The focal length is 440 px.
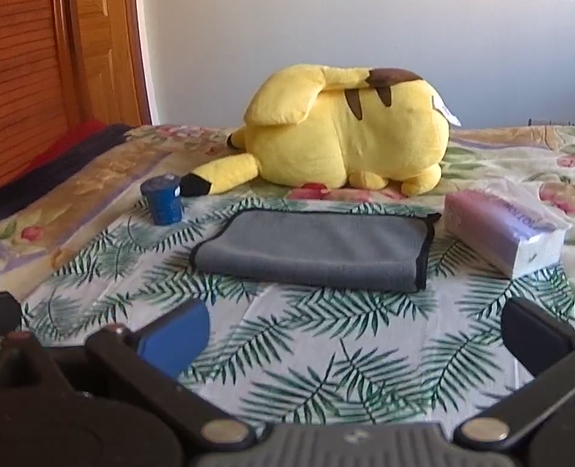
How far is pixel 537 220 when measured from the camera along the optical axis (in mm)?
451

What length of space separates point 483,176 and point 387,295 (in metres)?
0.419

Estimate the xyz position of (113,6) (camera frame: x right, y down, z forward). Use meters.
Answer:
(-0.793, -0.948, 1.638)

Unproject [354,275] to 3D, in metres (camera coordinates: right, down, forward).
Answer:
(0.073, 0.045, 0.478)

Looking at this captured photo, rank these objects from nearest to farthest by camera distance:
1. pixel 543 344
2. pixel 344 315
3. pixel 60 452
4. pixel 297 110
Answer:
1. pixel 60 452
2. pixel 543 344
3. pixel 344 315
4. pixel 297 110

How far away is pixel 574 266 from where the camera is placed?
18.63 inches

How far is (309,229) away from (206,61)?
1489 mm

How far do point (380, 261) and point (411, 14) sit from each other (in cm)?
132.6

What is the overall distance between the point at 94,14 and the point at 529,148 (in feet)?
5.467

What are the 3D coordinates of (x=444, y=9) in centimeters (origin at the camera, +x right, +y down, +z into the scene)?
(55.7, -82.0, 139.9)

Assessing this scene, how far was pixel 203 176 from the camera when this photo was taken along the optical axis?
753 mm

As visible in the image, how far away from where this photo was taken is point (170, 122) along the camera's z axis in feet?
6.714

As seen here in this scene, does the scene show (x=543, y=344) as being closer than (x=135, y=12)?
Yes

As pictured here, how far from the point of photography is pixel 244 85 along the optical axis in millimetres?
1822

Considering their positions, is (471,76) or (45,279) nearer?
(45,279)

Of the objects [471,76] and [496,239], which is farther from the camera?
[471,76]

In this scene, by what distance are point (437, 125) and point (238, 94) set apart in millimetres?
1326

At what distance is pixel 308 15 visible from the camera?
62.35 inches

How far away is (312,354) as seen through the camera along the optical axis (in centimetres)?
40.3

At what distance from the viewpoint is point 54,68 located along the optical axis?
0.910m

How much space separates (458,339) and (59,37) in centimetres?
104.1

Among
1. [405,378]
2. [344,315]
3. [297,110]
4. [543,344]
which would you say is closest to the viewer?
[543,344]

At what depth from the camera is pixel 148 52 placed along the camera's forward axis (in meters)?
1.887
